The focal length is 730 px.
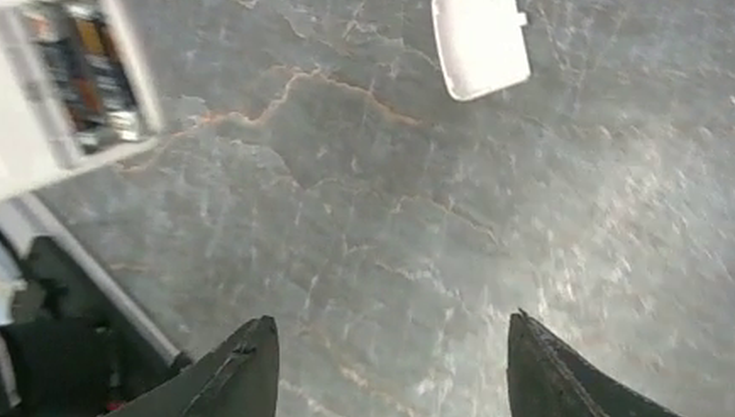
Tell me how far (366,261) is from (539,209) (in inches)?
3.52

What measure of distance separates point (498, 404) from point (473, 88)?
13.5 cm

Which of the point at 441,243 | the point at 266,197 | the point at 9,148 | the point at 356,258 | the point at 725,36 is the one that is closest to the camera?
the point at 9,148

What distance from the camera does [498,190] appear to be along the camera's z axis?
308 millimetres

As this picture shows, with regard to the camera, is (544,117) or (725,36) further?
(544,117)

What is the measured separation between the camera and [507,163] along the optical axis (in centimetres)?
30.6

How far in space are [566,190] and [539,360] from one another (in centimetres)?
18.9

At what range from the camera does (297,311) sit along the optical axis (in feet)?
1.216

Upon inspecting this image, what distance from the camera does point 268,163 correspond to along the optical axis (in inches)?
15.14

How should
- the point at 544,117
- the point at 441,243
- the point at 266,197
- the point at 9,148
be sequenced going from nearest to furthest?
the point at 9,148
the point at 544,117
the point at 441,243
the point at 266,197

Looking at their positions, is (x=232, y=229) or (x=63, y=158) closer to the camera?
(x=63, y=158)

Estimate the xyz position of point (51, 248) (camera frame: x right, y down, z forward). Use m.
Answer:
(-0.205, 0.027, 0.484)

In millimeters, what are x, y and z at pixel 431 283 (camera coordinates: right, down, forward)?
(29, 34, 326)

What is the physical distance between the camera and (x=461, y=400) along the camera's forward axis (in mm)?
315

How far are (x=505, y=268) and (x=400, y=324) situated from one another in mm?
59

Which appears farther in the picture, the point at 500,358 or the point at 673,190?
the point at 500,358

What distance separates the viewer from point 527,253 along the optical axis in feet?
0.983

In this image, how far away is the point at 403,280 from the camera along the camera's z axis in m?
0.334

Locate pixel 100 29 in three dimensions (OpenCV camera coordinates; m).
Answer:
(-0.075, -0.050, 0.212)

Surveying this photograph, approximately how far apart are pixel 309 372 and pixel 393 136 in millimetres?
125

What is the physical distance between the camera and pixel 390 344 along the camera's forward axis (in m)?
0.337

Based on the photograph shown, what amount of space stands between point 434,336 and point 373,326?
0.034 m

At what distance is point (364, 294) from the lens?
1.137 feet
